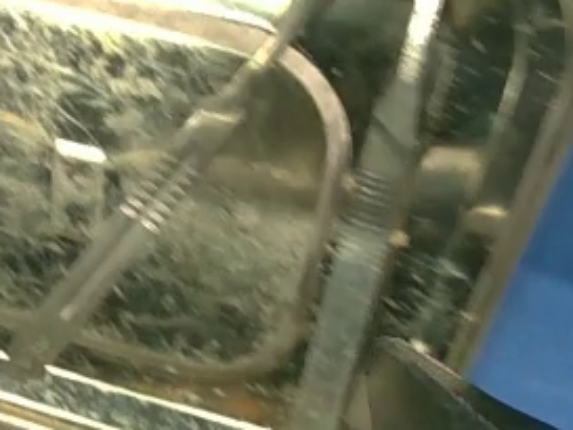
Which is at a greater distance from the camera, point column 418, row 313 or point column 525, row 118?
A. point column 525, row 118
B. point column 418, row 313
B. point column 418, row 313

In this image, is point column 22, row 45 over 30 centimeters away from the camera?
A. Yes
B. No
B. No

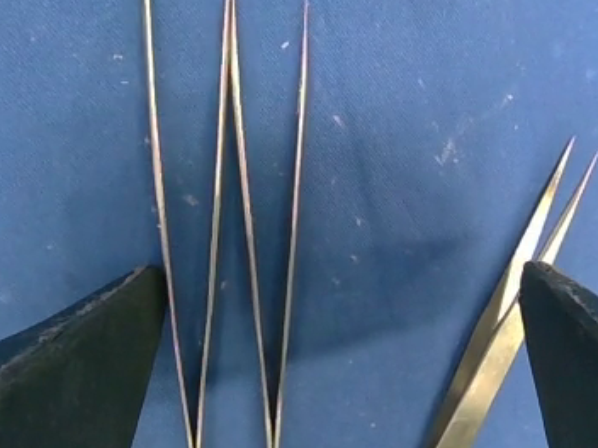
In this image, is point column 320, row 255 over 10 centimeters away from the camera?
A. Yes
B. No
A. Yes

